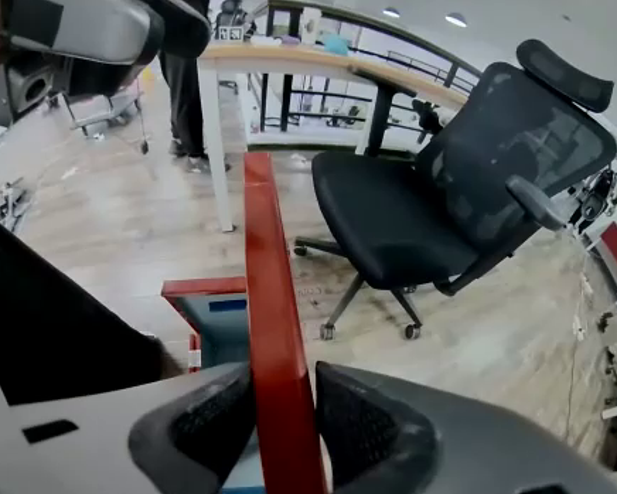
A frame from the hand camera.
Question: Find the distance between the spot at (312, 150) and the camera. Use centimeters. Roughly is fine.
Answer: roughly 165 centimeters

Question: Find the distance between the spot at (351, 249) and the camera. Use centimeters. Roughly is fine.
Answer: roughly 50 centimeters

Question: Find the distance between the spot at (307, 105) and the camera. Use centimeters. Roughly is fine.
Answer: roughly 150 centimeters

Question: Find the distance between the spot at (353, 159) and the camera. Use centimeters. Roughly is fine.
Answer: roughly 72 centimeters

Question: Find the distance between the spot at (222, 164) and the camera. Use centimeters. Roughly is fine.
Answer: roughly 73 centimeters

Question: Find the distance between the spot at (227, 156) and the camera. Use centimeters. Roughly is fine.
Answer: roughly 144 centimeters

